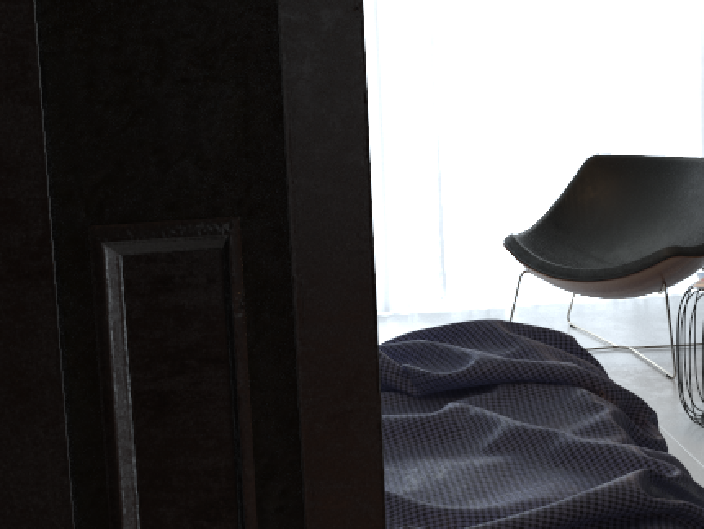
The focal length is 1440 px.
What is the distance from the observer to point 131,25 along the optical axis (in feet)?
1.89

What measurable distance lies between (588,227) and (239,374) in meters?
5.05

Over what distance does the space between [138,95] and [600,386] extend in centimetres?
233

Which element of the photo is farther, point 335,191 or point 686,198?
point 686,198

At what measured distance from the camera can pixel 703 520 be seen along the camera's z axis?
2.29m

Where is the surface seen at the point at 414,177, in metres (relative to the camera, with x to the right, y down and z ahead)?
(0.26, -0.37, 6.05)

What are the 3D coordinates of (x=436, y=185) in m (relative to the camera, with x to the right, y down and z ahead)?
(0.36, -0.34, 6.08)

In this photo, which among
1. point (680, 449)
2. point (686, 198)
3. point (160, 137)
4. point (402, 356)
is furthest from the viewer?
point (686, 198)

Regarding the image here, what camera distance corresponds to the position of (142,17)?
0.58m

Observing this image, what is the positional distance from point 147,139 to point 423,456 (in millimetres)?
2111

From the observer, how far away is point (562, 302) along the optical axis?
6.20 meters

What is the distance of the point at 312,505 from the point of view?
62cm

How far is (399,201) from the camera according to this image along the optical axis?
607 cm

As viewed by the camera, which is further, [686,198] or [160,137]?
[686,198]

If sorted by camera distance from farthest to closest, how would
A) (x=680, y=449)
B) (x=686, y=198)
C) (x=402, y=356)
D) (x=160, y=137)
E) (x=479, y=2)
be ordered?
1. (x=479, y=2)
2. (x=686, y=198)
3. (x=680, y=449)
4. (x=402, y=356)
5. (x=160, y=137)

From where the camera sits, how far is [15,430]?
58cm

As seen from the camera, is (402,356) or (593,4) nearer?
(402,356)

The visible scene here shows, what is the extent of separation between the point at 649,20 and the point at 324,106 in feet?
18.8

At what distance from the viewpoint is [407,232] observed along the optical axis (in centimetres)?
611

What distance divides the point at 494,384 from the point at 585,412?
238mm

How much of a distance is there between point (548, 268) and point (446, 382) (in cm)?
227

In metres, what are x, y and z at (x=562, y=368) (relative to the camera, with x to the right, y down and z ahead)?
(0.41, 0.20, 2.83)

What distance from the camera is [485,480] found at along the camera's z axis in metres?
2.49
